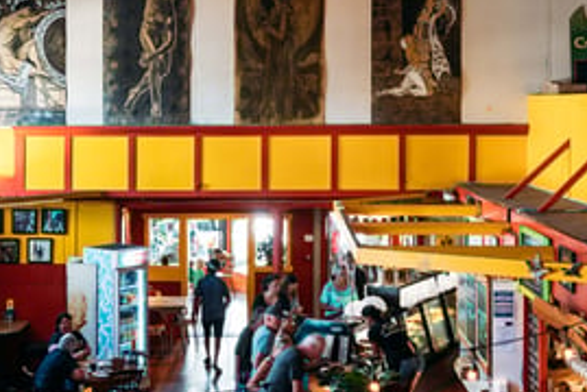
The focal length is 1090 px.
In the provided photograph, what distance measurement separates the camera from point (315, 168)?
564 inches

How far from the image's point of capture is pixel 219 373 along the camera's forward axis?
1453 centimetres

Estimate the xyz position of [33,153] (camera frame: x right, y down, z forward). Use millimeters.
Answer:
(-3400, -553, 14234)

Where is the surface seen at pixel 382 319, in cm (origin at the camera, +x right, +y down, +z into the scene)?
(107, 149, 1306)

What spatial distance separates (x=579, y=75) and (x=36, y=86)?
7.00 metres

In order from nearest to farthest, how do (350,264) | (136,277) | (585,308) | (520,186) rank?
(585,308), (520,186), (136,277), (350,264)

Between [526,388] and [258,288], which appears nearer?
[526,388]

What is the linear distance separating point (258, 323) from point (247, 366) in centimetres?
76

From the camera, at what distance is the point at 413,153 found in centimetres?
1430

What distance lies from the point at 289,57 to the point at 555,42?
3.43 metres

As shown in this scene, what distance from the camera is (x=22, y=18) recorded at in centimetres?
1425

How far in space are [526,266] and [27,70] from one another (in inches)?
355

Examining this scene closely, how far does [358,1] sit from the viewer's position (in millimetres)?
14295

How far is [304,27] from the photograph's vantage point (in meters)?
14.3

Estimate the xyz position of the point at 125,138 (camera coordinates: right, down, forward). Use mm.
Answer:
(-2194, -749, 14229)

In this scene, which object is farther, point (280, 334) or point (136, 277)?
point (136, 277)

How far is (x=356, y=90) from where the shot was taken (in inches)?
564

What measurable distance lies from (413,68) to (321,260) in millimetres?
3569

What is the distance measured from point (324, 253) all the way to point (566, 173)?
225 inches

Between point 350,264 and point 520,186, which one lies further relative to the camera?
point 350,264

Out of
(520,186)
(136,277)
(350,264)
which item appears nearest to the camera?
(520,186)

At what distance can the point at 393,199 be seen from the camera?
14.2 m

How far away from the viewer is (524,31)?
14.3 m
